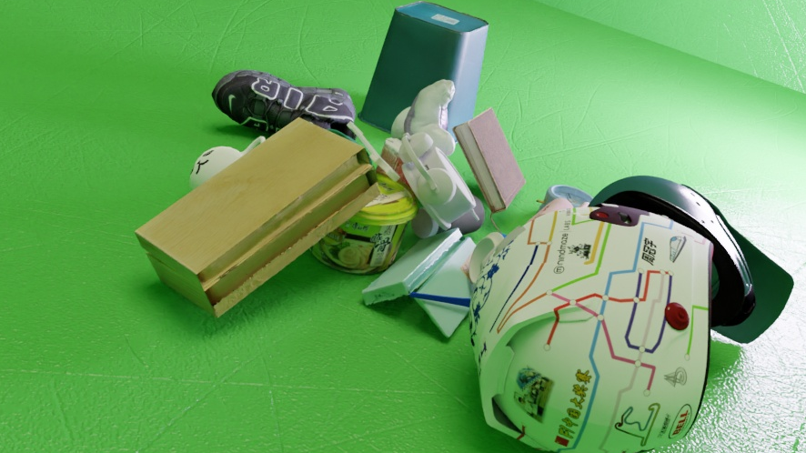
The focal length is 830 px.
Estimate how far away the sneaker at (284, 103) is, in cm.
136.6
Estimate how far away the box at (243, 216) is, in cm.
95.0
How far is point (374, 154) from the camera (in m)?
1.19
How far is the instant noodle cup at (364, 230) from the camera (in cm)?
109.1
